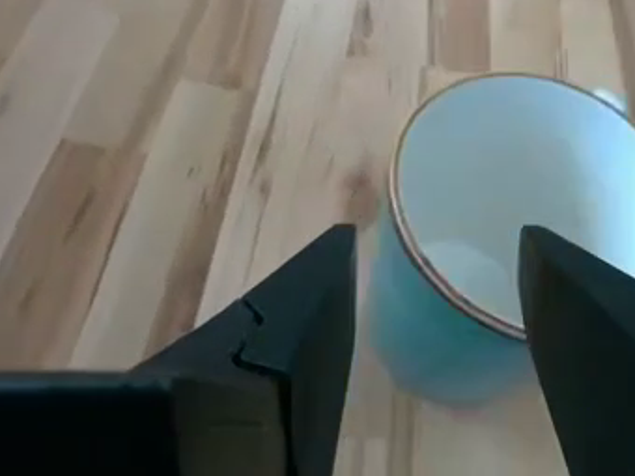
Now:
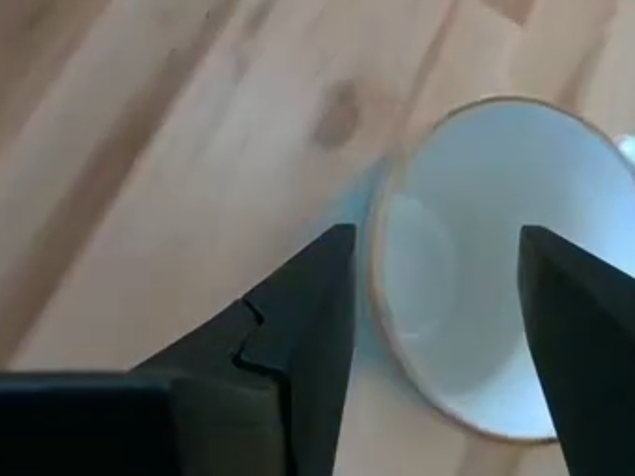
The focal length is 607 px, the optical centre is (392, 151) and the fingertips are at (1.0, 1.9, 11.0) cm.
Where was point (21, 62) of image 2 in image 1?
[81, 245]
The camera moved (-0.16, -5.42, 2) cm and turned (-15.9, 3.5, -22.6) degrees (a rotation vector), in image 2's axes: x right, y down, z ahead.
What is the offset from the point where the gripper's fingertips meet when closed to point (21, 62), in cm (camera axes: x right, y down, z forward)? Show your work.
In image 1: (81, 245)
Lens distortion: small
Without the rotation = (81, 245) rotated by (15.9, -3.5, 22.6) degrees = (46, -62)
Shift in y = -62 - 62 = -124 px
Pixels from centre = -62 - 151 = -213 px
Depth = (focal length · move down - pixels from centre · move ahead) / shift = (607 · (-5.42) - (-213) · 2) / (-124) = (-3289.94 - (-426)) / (-124) = -2863.94 / (-124) = 23.1 cm
Right of the camera ≈ -14.3 cm
Down from the camera ≈ -3.4 cm
From the fingertips = (right, down, depth) - fingertips = (-14.3, -3.4, 23.1) - (1.0, 1.9, 11.0) = (-15.3, -5.3, 12.1) cm
If I closed now, would that point be between the fingertips? no
